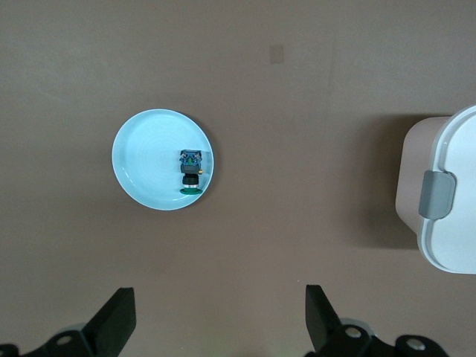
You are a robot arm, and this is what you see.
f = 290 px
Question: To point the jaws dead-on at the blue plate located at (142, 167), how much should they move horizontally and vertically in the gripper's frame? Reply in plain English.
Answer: The alignment correction needed for the blue plate located at (142, 167) in the gripper frame is 173 millimetres left and 55 millimetres up.

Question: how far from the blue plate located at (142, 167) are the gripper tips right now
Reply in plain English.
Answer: The blue plate located at (142, 167) sits 418 millimetres from the gripper's fingertips.

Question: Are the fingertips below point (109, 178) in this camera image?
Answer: Yes.

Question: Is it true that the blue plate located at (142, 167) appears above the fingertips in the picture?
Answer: Yes.

